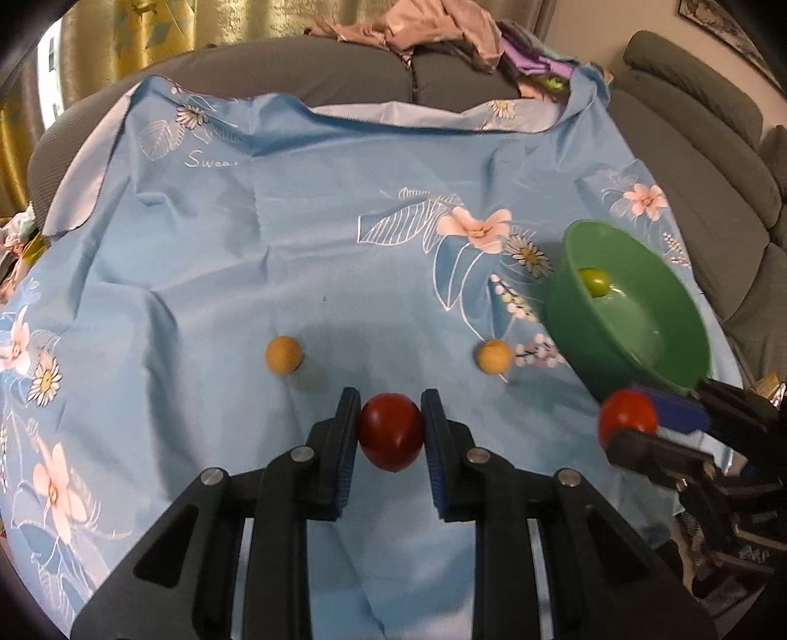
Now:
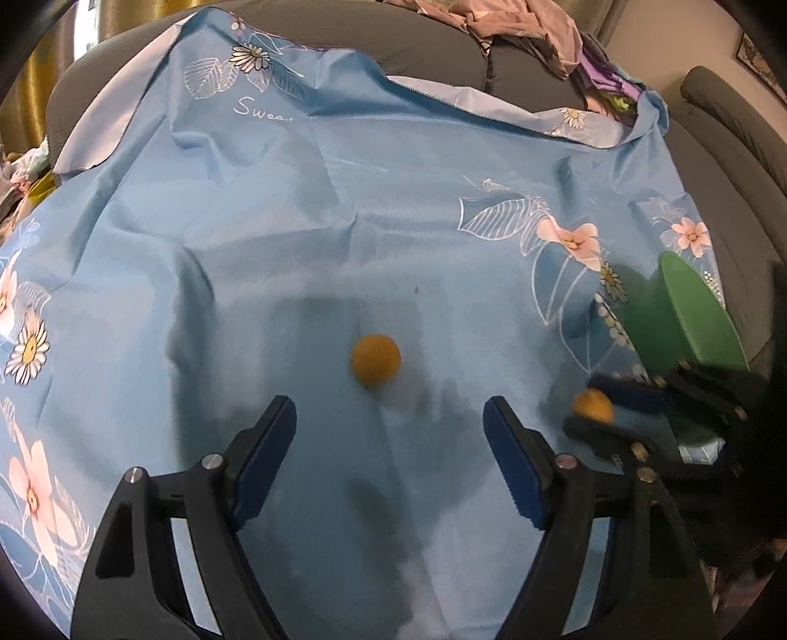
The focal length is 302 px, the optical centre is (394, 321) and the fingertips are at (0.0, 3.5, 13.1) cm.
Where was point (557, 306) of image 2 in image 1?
[456, 292]
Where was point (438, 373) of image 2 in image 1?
[340, 362]
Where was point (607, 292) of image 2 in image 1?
[526, 270]
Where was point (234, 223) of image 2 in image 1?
[184, 268]
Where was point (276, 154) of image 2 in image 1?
[214, 204]
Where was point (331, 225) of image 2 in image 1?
[249, 259]
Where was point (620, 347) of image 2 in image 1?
[520, 320]
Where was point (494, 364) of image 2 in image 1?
[392, 351]
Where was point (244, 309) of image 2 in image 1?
[197, 331]
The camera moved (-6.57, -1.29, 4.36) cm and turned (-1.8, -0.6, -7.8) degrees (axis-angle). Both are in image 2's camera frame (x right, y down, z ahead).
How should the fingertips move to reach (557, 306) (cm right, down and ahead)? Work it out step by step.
In image 1: (456, 292)
Lens distortion: too large to triangulate
Depth by eye: about 21.1 cm
Right of the camera: about 12.6 cm
Down from the camera: about -1.2 cm
From the fingertips = (right, down, depth) - fingertips = (12.6, -1.2, 21.1) - (0.0, 3.5, 13.1) = (12.6, -4.7, 8.0) cm
Between the fingers? no
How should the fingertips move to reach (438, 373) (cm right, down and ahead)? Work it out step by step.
In image 1: (340, 362)
Lens distortion: small
Without the rotation = (340, 362) rotated by (1.8, 0.6, 7.8) degrees = (339, 345)
Shift in x = 339 - 438 = -99 px
Pixels from centre = 339 - 394 = -55 px
Depth = (focal length * move right - pixels from centre * move ahead) / shift = (302 * (-6.57) - (-55) * 4.36) / (-99) = (-1984.14 - (-239.8)) / (-99) = -1744.34 / (-99) = 17.6 cm
Right of the camera = (x - centre x) * depth / focal length = (438 - 394) * 17.6 / 302 = 2.6 cm
Down from the camera = (y - centre y) * depth / focal length = (373 - 321) * 17.6 / 302 = 3.0 cm
From the fingertips = (right, down, depth) - fingertips = (2.6, 3.0, 17.6) - (0.0, 3.5, 13.1) = (2.6, -0.5, 4.5) cm
Between the fingers? no
